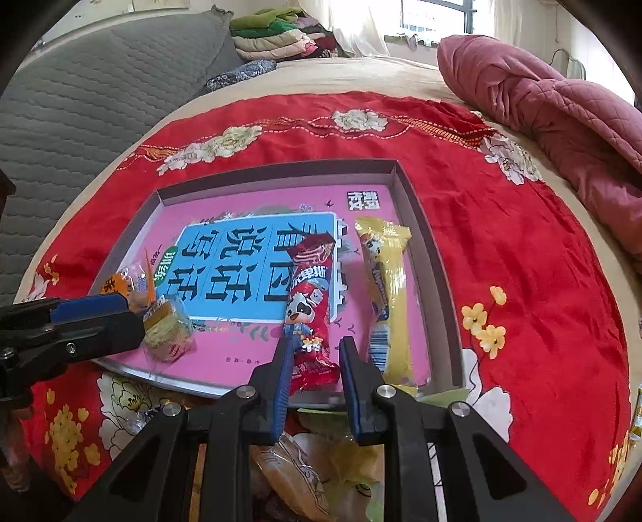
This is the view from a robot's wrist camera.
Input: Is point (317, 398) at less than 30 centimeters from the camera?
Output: yes
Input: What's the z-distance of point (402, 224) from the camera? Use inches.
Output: 8.1 inches
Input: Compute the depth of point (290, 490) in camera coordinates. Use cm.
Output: 8.8 centimeters
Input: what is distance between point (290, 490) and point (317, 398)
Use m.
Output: 0.053 meters
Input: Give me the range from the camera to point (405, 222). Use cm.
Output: 20.3 centimeters
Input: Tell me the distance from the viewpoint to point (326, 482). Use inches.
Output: 4.2 inches
